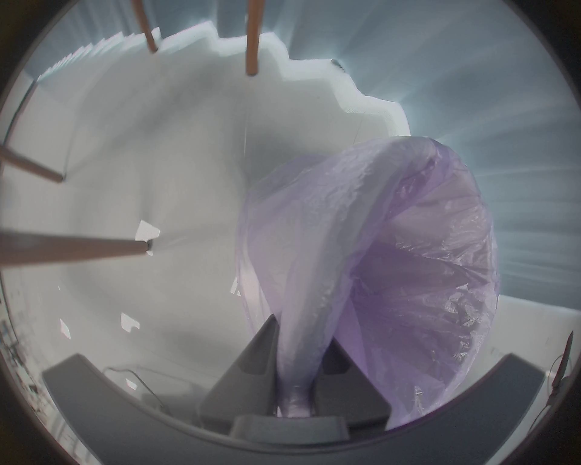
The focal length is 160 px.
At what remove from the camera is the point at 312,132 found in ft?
0.943

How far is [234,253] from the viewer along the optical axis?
263 mm

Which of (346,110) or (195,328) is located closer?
(195,328)

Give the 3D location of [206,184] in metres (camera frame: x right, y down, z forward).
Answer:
(-0.147, -0.085, 0.248)

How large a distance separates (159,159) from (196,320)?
0.315m

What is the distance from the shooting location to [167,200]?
0.232m

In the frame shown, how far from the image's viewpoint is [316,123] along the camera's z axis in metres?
0.289

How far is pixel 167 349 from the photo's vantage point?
0.747 feet

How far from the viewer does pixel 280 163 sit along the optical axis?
27.5 cm

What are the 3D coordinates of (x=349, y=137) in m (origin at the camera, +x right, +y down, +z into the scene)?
(0.132, -0.216, 0.307)

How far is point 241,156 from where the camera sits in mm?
259

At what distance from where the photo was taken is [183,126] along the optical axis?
0.754 feet

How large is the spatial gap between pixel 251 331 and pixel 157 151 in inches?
15.56

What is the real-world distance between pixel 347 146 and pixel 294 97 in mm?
160

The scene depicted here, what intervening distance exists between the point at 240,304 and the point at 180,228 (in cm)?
17.5

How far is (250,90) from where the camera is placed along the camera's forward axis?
10.01 inches

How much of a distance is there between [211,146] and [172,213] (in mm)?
141

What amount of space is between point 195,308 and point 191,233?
138 millimetres

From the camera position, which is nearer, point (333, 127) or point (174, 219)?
point (174, 219)

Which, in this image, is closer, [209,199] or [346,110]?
[209,199]

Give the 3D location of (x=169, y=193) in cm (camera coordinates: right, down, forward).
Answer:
(-21.7, -7.0, 23.2)
